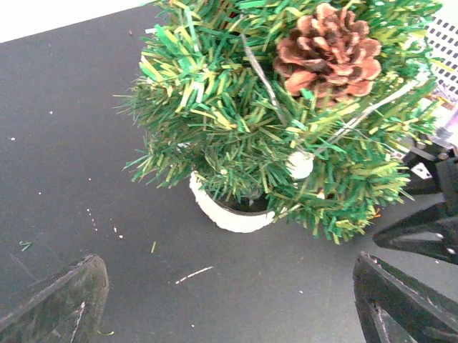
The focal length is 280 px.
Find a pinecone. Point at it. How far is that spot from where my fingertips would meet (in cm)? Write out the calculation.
Where the fingertips would meet: pixel (232, 270), depth: about 9.6 cm
Pinecone: pixel (326, 55), depth: about 11.1 cm
Forward = object depth - fingertip depth = 11.1 - 9.6 = 1.5 cm
Right of the fingertips: about 3.8 cm
Down from the fingertips: about -8.0 cm
Distance = sqrt(forward^2 + right^2 + down^2) = sqrt(1.5^2 + 3.8^2 + (-8.0)^2) = 9.0 cm
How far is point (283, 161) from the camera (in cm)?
16.3
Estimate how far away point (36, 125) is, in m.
0.376
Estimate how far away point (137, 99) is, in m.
0.190
